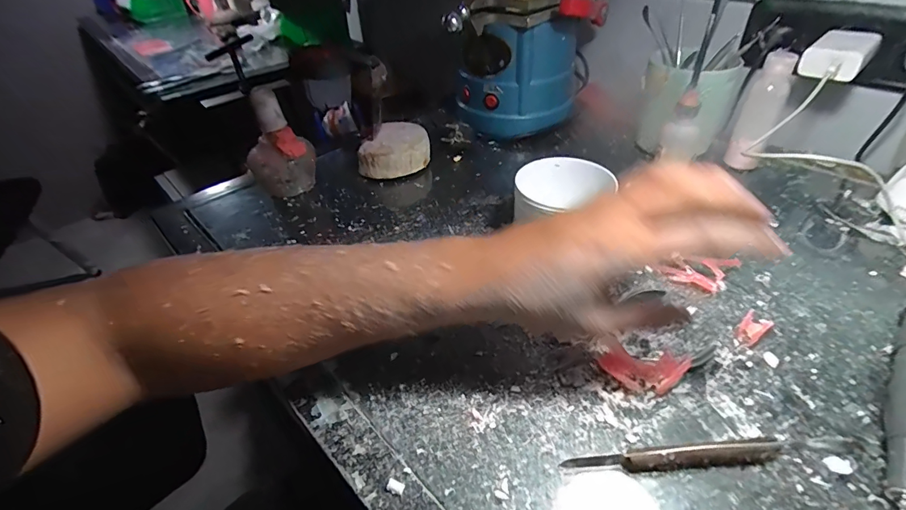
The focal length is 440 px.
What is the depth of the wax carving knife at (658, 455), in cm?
26.3
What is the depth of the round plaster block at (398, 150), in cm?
56.6
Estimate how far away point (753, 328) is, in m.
0.332
